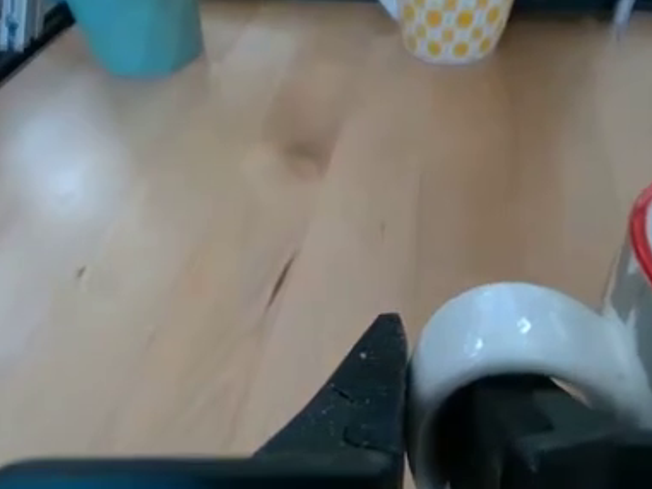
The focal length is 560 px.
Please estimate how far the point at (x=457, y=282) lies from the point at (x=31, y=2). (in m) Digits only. 0.379
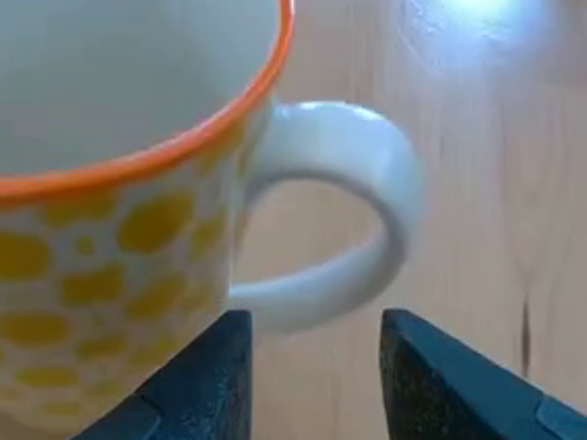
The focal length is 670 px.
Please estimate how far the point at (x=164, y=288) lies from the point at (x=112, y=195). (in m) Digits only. 0.027
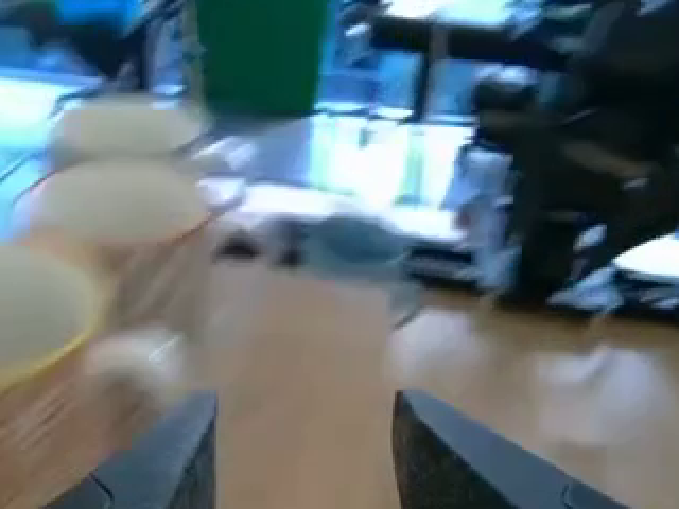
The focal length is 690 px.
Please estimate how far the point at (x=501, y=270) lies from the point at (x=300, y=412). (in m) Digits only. 0.429
